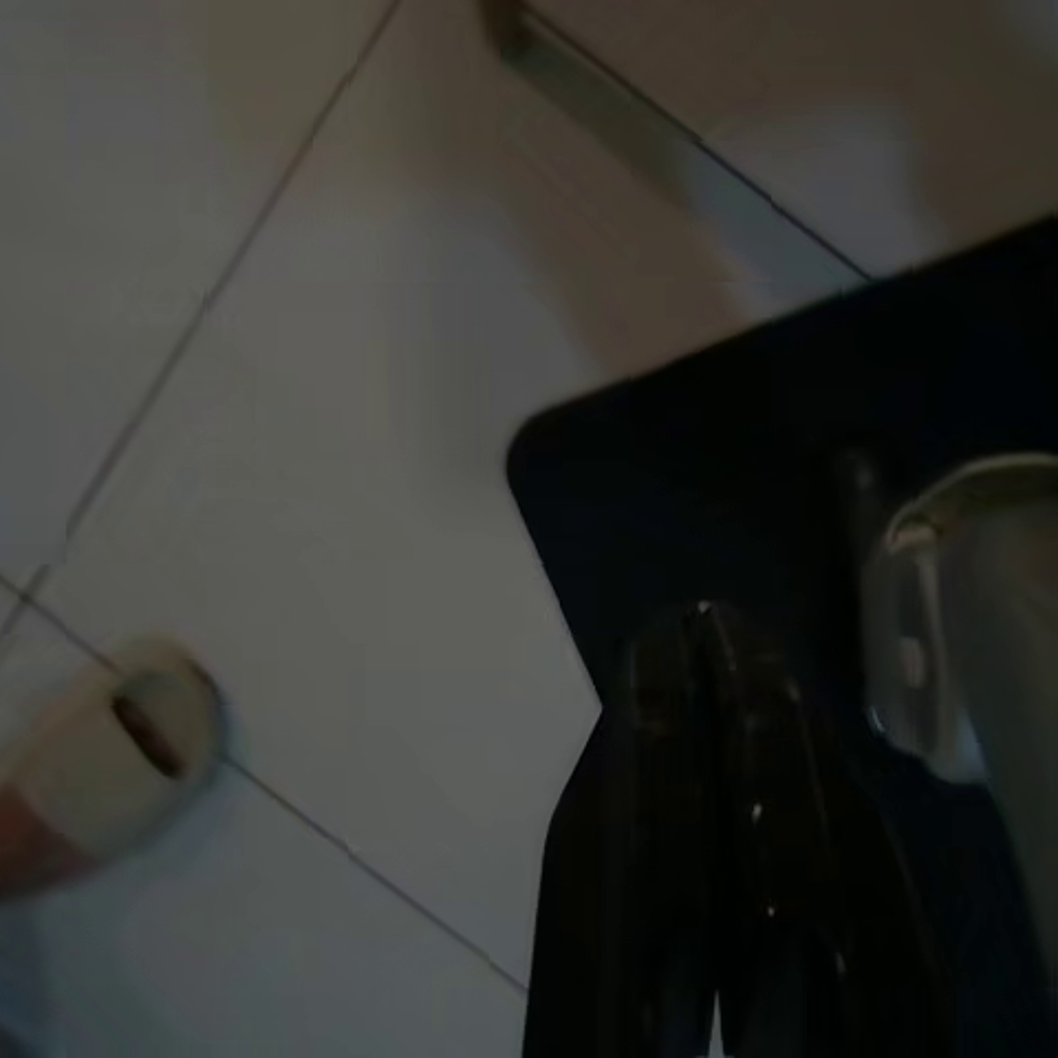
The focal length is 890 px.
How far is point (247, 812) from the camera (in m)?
0.629
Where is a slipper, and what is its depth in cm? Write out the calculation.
Position in the image: (128, 748)
Opposite edges: (70, 693), (182, 805)
Size in pixels = √((182 − 70)² + (805 − 693)²) = 158 px
Real size ≈ 10.9 cm
Depth = focal length × real size ÷ size in pixels = 890 × 10.9 ÷ 158 = 61.4 cm
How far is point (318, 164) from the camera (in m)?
0.550
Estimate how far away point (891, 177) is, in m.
0.545
